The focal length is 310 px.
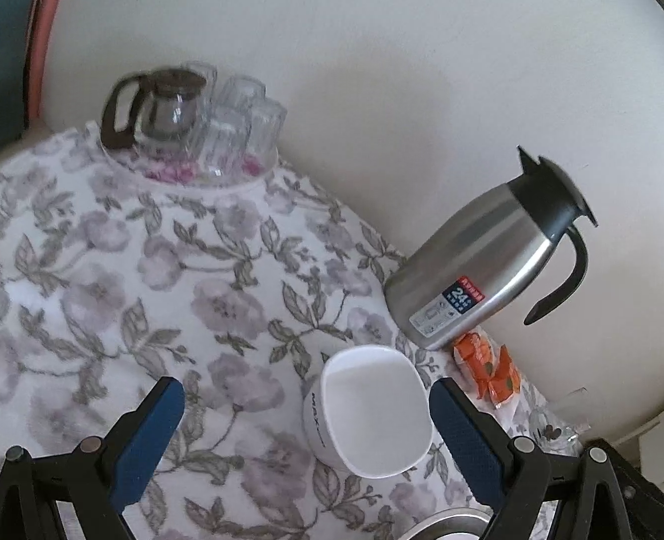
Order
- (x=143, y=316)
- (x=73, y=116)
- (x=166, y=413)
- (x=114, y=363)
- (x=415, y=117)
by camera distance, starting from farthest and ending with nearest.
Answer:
(x=73, y=116), (x=415, y=117), (x=143, y=316), (x=114, y=363), (x=166, y=413)

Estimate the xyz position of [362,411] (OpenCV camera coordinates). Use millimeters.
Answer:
(32, 137, 275)

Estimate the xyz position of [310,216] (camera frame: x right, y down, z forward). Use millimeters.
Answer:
(-30, -74, 424)

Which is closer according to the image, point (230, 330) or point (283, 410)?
point (283, 410)

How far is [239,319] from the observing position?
27.3 cm

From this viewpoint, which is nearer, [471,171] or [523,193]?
[523,193]

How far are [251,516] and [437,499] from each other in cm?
20.7

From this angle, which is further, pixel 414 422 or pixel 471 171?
pixel 471 171

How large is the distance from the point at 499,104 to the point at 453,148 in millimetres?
103

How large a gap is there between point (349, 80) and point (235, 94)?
16.8cm

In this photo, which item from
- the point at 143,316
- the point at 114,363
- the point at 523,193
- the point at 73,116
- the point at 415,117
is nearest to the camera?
the point at 114,363

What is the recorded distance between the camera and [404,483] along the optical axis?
0.817 feet

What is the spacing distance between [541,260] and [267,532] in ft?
1.22

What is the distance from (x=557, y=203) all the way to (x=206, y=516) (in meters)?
0.41

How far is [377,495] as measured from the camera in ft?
0.75

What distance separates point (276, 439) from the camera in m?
0.22

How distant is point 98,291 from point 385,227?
0.42 meters

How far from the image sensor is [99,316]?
20.1cm

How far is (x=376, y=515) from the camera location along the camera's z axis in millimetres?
213

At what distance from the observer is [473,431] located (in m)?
0.07

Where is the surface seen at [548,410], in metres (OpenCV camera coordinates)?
(0.417, 0.249, 0.425)

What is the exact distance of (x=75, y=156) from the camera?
0.28 meters

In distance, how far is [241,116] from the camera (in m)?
0.33
